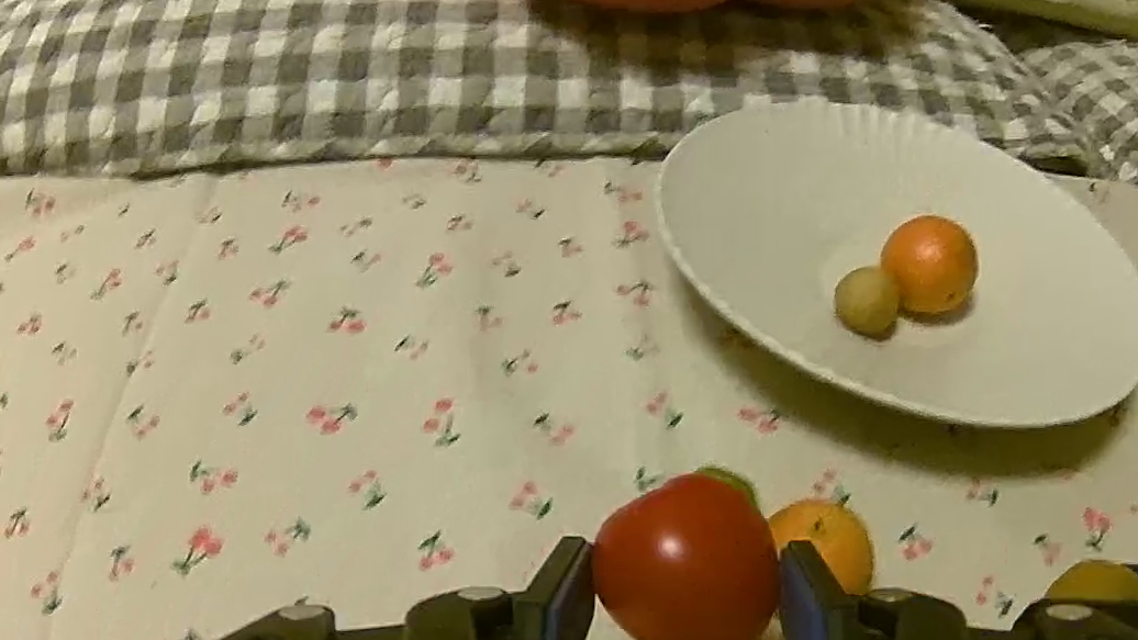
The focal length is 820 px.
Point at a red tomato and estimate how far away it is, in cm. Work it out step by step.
Position in the image: (683, 566)
Opposite edges: (615, 621), (767, 524)
Span in the image = sqrt((767 - 615)^2 + (621 - 524)^2) = 180 px
Actual span ≈ 3.3 cm
Depth = focal length * actual span / span in the image = 820 * 3.3 / 180 = 15.0 cm
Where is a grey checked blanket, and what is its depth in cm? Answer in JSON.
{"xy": [261, 31], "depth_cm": 34.5}
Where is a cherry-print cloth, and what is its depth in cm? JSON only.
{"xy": [115, 423], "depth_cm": 24.1}
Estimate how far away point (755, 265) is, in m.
0.322
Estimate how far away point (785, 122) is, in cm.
37.6
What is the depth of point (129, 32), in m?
0.327
